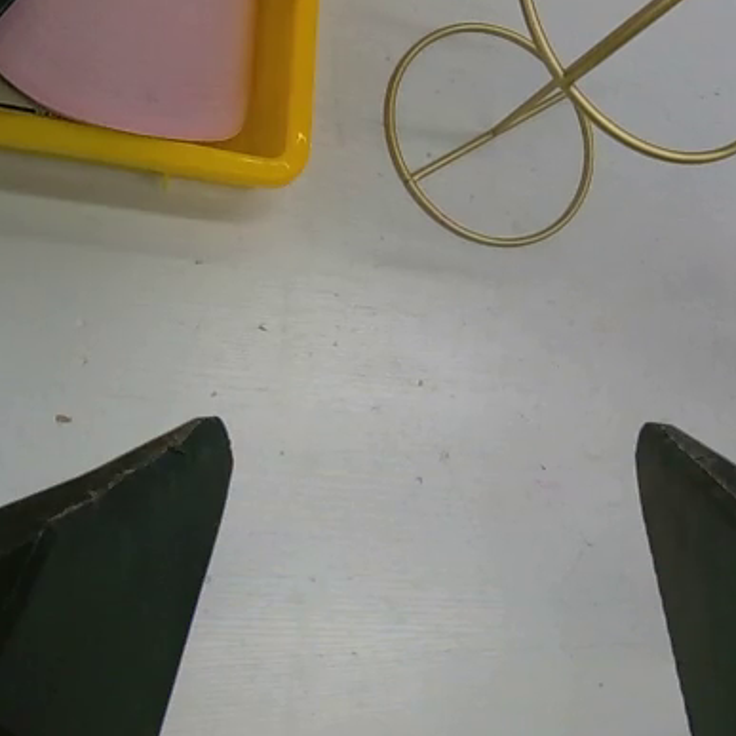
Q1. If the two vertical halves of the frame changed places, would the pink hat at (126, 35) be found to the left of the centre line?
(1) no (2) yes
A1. 1

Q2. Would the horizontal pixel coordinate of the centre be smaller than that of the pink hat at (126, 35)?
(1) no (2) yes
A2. 1

